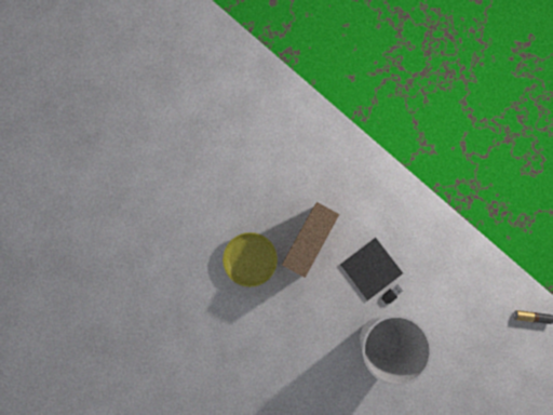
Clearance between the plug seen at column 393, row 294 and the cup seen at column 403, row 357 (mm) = 18
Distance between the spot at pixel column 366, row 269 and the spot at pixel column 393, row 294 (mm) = 51
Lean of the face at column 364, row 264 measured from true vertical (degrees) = 90
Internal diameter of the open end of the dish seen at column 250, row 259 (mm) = 73
